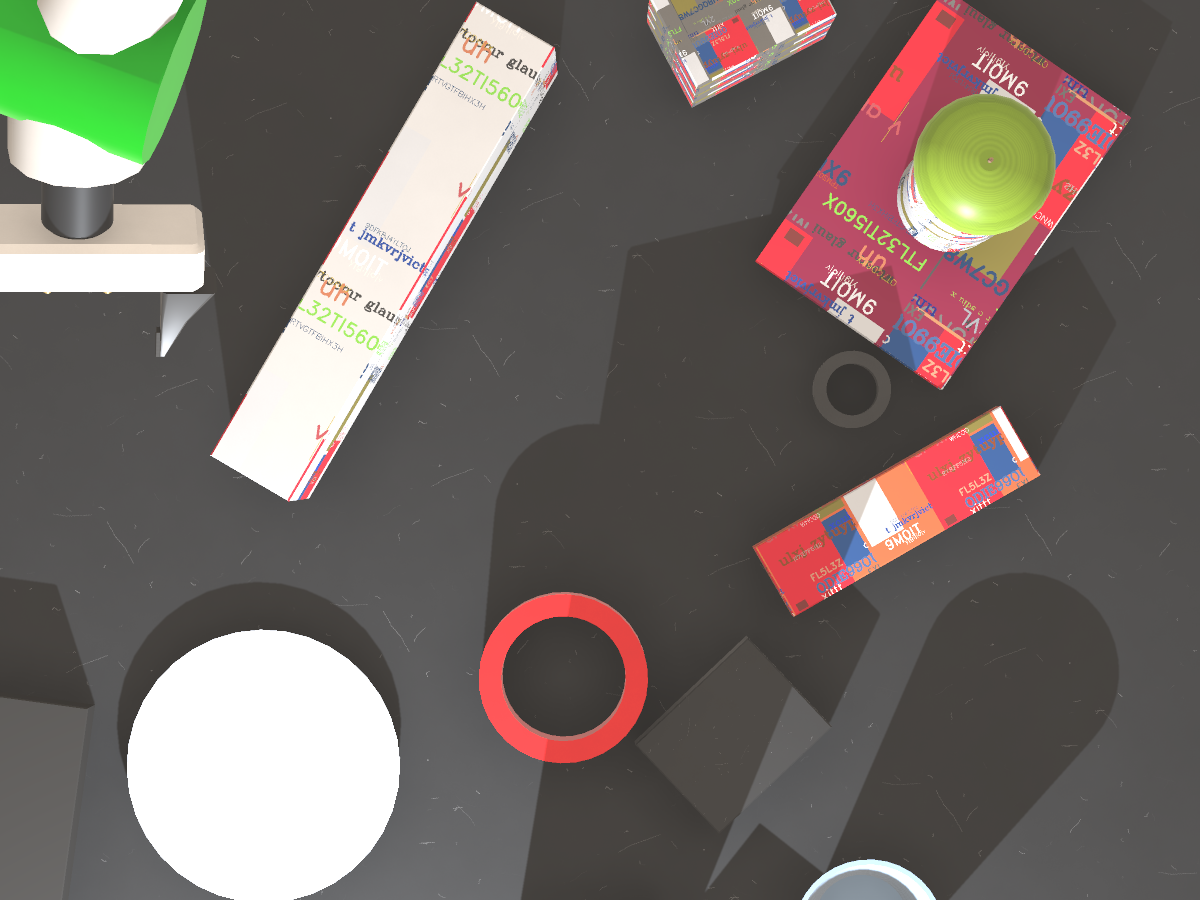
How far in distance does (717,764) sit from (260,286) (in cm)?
40.9

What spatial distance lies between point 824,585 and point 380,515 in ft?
0.915

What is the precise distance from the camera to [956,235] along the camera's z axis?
8.947ft

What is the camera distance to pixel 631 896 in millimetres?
2938

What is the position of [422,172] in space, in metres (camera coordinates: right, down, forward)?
(-0.103, -0.161, 2.746)

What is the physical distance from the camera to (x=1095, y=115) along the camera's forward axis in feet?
9.573

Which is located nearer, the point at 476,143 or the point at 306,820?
the point at 476,143

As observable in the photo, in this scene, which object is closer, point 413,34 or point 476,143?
point 476,143

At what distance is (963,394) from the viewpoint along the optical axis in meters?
2.938

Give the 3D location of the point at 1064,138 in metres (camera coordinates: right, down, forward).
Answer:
(0.285, -0.191, 2.918)

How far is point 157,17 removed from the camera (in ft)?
8.453

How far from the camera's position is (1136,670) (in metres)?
2.938

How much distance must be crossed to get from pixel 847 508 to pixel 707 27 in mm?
320

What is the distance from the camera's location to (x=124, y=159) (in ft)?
8.696

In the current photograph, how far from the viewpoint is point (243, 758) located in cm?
293.4

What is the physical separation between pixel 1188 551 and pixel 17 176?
2.497 ft
